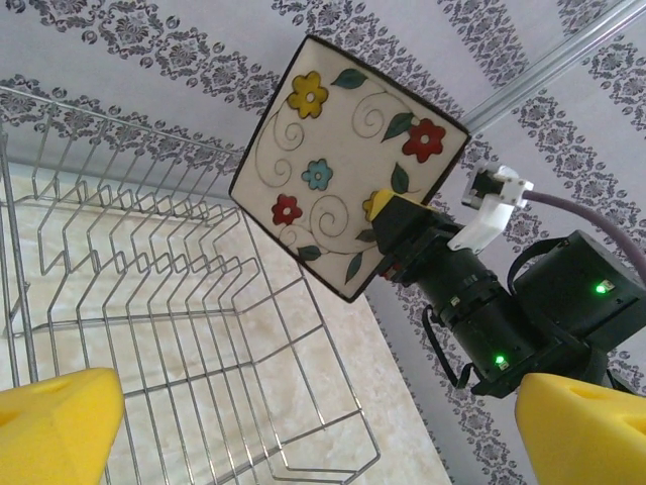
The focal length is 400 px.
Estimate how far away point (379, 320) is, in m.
0.936
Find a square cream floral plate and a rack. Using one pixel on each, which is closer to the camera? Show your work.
Square cream floral plate: at (341, 133), depth ≈ 42.0 cm
Rack: at (220, 393), depth ≈ 49.4 cm
Compare the depths: 42.0 < 49.4
Answer: square cream floral plate
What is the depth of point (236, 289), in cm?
60.9
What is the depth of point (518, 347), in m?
0.292
